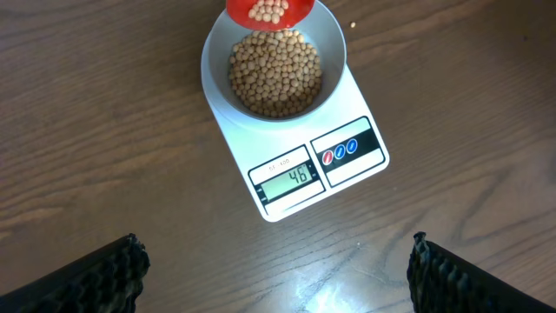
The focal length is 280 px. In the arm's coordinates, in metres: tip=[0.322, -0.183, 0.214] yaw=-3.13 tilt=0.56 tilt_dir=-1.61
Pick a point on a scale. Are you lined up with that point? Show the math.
Scale: pixel (304, 156)
Spot straight below the gripper: (273, 208)
Error right in the picture ≈ 0.032 m
Error up in the picture ≈ 0.056 m
Picture right, in the arm's axes = (cos(yaw), sin(yaw)) = (cos(-3.13), sin(-3.13)) = (-1.000, -0.012)
Picture up, in the arm's axes = (-sin(yaw), cos(yaw)) = (0.012, -1.000)
Move = error right * picture right + error up * picture up = 0.032 * (-1.000, -0.012) + 0.056 * (0.012, -1.000) = (-0.031, -0.056) m
Target = tip + move = (0.322, -0.183) + (-0.031, -0.056) = (0.291, -0.239) m
Distance to move = sqrt((-0.031)^2 + (-0.056)^2) = 0.064 m
Lined up (within 0.02 m)? 0.064 >= 0.02, so no
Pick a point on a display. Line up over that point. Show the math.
Display: pixel (294, 178)
Spot straight below the gripper: (273, 208)
Error right in the picture ≈ 0.021 m
Error up in the picture ≈ 0.032 m
Picture right, in the arm's axes = (cos(yaw), sin(yaw)) = (cos(-3.13), sin(-3.13)) = (-1.000, -0.012)
Picture up, in the arm's axes = (-sin(yaw), cos(yaw)) = (0.012, -1.000)
Move = error right * picture right + error up * picture up = 0.021 * (-1.000, -0.012) + 0.032 * (0.012, -1.000) = (-0.021, -0.032) m
Target = tip + move = (0.322, -0.183) + (-0.021, -0.032) = (0.301, -0.215) m
Distance to move = sqrt((-0.021)^2 + (-0.032)^2) = 0.038 m
Lined up to begin with (within 0.02 m)? 0.038 >= 0.02, so no
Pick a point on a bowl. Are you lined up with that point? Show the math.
Bowl: pixel (319, 29)
Spot straight below the gripper: (273, 208)
Error right in the picture ≈ 0.041 m
Error up in the picture ≈ 0.171 m
Picture right, in the arm's axes = (cos(yaw), sin(yaw)) = (cos(-3.13), sin(-3.13)) = (-1.000, -0.012)
Picture up, in the arm's axes = (-sin(yaw), cos(yaw)) = (0.012, -1.000)
Move = error right * picture right + error up * picture up = 0.041 * (-1.000, -0.012) + 0.171 * (0.012, -1.000) = (-0.039, -0.171) m
Target = tip + move = (0.322, -0.183) + (-0.039, -0.171) = (0.283, -0.354) m
Distance to move = sqrt((-0.039)^2 + (-0.171)^2) = 0.175 m
Lined up (within 0.02 m)? 0.175 >= 0.02, so no
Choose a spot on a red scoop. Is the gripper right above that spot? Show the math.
Red scoop: pixel (252, 24)
Spot straight below the gripper: (273, 208)
Error right in the picture ≈ -0.018 m
Error up in the picture ≈ 0.146 m
Picture right, in the arm's axes = (cos(yaw), sin(yaw)) = (cos(-3.13), sin(-3.13)) = (-1.000, -0.012)
Picture up, in the arm's axes = (-sin(yaw), cos(yaw)) = (0.012, -1.000)
Move = error right * picture right + error up * picture up = -0.018 * (-1.000, -0.012) + 0.146 * (0.012, -1.000) = (0.020, -0.146) m
Target = tip + move = (0.322, -0.183) + (0.020, -0.146) = (0.342, -0.329) m
Distance to move = sqrt(0.020^2 + (-0.146)^2) = 0.147 m
Lined up (within 0.02 m)? 0.147 >= 0.02, so no
